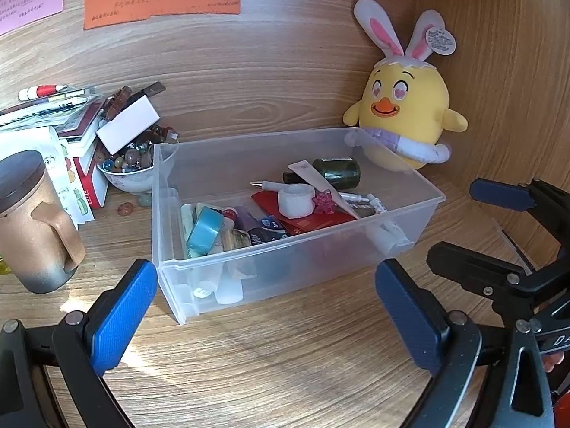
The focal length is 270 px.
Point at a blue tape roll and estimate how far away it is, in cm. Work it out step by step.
Location: (205, 231)
Edge pixels: (195, 250), (215, 210)
Span in the image = √((215 − 195)² + (250 − 210)²) = 45 px
True span ≈ 3.7 cm
Distance = focal length × true span / span in the image = 270 × 3.7 / 45 = 22.2 cm
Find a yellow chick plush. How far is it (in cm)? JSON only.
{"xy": [404, 110], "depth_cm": 31.6}
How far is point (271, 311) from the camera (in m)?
0.201
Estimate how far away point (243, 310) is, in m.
0.200
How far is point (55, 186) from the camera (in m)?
0.212
